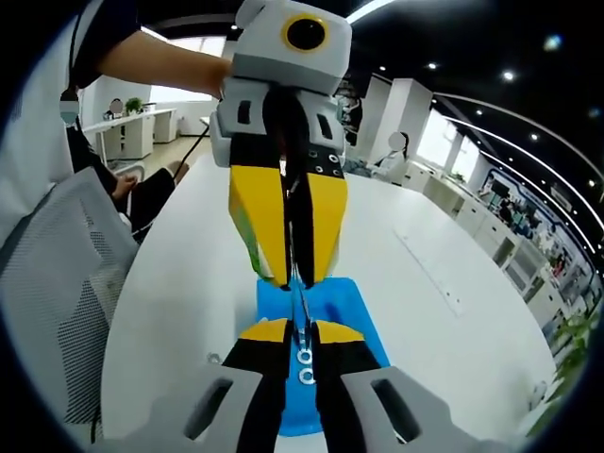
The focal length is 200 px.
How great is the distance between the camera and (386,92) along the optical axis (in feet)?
11.739

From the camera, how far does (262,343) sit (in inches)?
3.02

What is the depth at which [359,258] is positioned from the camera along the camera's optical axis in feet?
1.245

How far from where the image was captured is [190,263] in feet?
0.854

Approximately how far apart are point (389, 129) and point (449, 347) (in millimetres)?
4404

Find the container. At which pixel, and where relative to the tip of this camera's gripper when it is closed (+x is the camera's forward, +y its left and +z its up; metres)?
[351, 312], offset (0.103, -0.055, -0.040)

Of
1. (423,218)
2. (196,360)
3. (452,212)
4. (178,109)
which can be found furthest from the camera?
(178,109)

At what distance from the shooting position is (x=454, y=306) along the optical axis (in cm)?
31.6

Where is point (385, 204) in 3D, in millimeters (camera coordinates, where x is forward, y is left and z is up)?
(682, -299, 98)

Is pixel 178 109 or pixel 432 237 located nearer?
pixel 432 237

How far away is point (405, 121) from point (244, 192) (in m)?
4.488

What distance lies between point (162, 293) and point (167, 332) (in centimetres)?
5.9

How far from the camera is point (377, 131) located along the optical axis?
3969mm

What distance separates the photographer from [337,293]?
25.2cm

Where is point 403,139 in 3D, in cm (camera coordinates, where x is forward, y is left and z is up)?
(189.7, -113.6, 104.8)

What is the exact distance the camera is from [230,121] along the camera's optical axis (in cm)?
8.6

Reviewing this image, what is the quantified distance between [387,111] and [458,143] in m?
2.636

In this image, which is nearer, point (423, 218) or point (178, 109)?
point (423, 218)
